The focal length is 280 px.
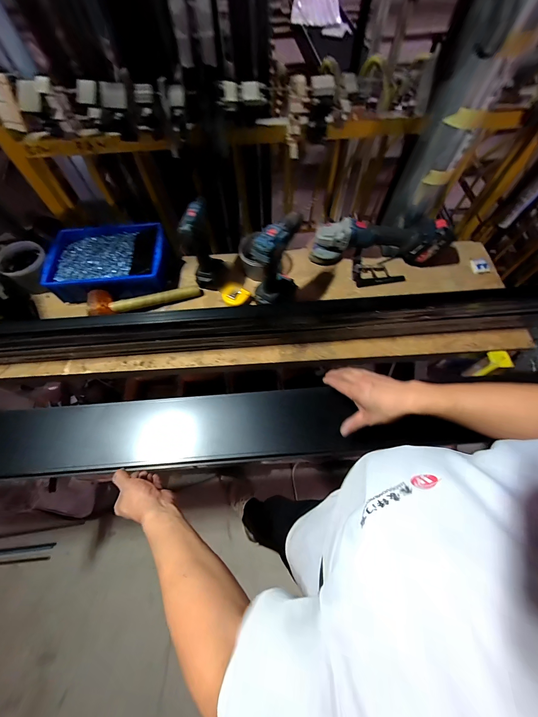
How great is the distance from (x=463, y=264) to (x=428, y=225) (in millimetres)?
204

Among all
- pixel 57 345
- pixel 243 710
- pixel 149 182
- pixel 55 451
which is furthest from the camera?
pixel 149 182

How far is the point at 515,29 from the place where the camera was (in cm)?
43.9

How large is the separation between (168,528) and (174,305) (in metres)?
0.531

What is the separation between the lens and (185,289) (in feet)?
2.475

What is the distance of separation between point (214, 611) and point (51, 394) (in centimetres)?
118.9

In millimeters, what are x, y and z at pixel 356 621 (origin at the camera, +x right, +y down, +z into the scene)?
(57, 171, 179)

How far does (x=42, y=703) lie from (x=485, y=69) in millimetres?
2321

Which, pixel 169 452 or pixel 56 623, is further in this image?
pixel 56 623

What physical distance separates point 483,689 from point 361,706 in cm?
6.0

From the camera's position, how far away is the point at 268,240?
55.2 cm

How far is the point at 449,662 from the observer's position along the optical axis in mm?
133

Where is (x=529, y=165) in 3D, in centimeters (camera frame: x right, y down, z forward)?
(81.0, -59.8, 85.5)

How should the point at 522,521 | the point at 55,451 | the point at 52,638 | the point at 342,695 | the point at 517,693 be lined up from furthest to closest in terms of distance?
the point at 52,638
the point at 55,451
the point at 522,521
the point at 342,695
the point at 517,693

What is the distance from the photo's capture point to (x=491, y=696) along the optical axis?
118 mm

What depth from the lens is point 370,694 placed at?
0.142 meters

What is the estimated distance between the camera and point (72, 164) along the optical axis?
0.816 metres

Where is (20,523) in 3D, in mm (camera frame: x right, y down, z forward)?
(-1186, 790, 1315)

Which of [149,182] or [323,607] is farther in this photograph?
[149,182]

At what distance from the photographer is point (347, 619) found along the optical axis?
0.606 feet

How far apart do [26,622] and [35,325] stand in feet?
4.744

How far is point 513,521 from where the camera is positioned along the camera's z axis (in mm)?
176

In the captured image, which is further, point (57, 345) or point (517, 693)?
point (57, 345)
